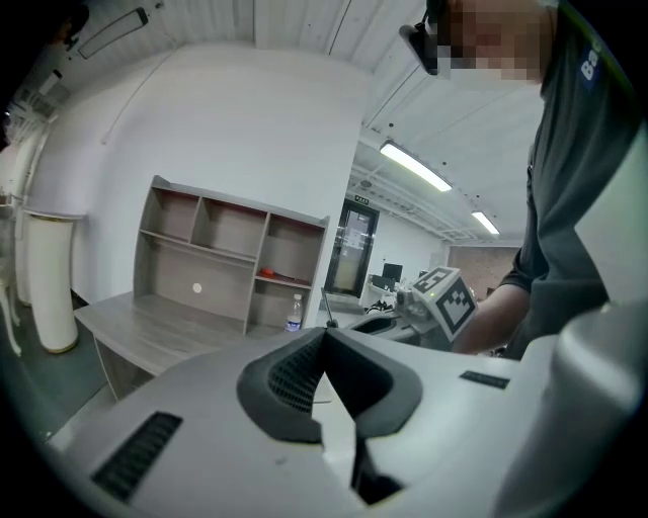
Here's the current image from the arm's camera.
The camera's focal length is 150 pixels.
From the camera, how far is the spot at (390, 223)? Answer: About 3.84 metres
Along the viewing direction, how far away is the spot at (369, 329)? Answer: About 0.22 metres
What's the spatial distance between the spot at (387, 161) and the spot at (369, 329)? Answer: About 2.63 metres
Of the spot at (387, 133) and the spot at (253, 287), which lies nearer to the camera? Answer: The spot at (253, 287)
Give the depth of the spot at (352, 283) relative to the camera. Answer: About 3.84 metres
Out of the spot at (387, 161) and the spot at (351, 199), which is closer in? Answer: The spot at (387, 161)
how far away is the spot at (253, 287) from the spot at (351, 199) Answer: About 3.08 metres
